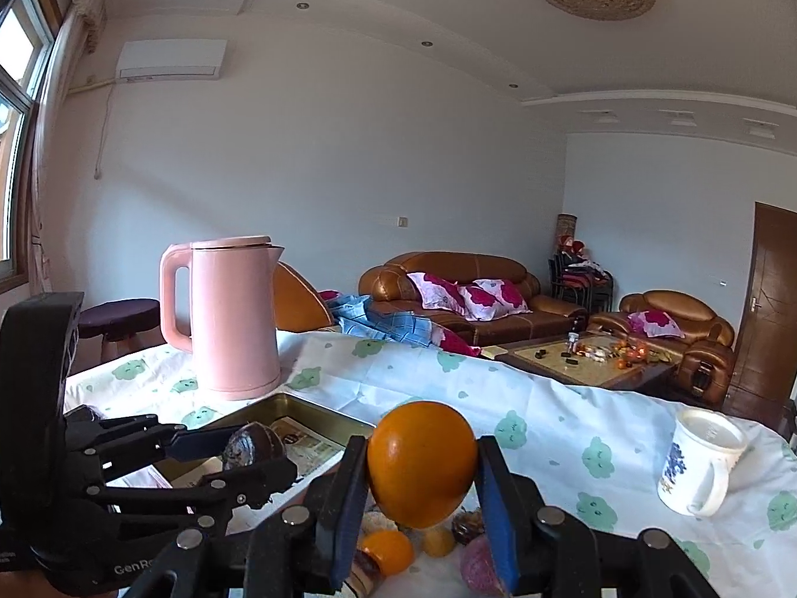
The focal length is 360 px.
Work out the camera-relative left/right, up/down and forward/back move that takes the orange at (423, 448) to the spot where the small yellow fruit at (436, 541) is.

12 millimetres right, then 120 millimetres down, then 156 millimetres forward

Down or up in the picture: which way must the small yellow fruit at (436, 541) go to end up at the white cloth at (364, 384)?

up

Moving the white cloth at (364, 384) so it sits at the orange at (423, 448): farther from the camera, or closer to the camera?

closer

